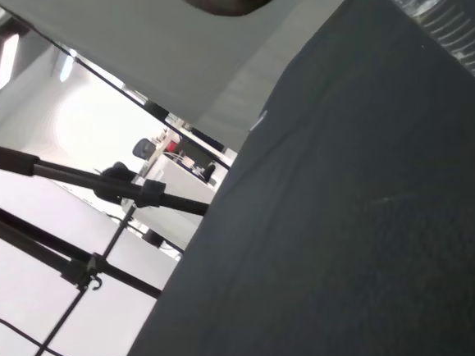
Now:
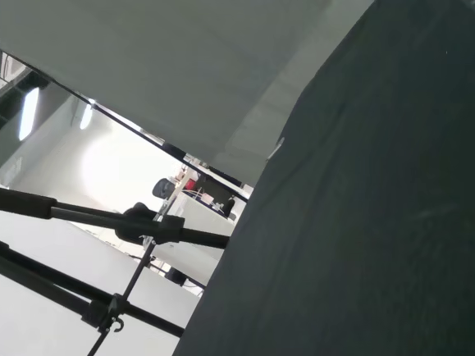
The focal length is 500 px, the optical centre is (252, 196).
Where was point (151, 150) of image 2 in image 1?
[131, 108]
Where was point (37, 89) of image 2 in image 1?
[16, 36]
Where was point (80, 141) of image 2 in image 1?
[59, 93]
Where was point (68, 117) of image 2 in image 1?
[48, 68]
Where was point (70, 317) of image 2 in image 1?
[46, 272]
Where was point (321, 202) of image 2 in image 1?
[297, 180]
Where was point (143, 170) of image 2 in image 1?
[124, 128]
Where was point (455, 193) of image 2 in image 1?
[412, 185]
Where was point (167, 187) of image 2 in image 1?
[148, 148]
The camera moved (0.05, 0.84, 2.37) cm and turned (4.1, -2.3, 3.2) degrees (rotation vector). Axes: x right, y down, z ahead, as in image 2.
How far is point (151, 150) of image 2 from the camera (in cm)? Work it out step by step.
In image 1: (131, 108)
Lens distortion: small
Without the rotation = (131, 108) rotated by (-4.1, 2.3, -3.2) degrees = (149, 151)
Shift in x = 149 - 151 = -2 px, too small to triangulate
Estimated depth ≈ 710.7 cm
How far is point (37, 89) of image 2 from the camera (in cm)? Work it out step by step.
In image 1: (16, 36)
Lens distortion: small
Without the rotation = (16, 36) rotated by (-4.1, 2.3, -3.2) degrees = (37, 89)
Shift in x = 37 - 37 = 0 px, too small to triangulate
Estimated depth ≈ 702.5 cm
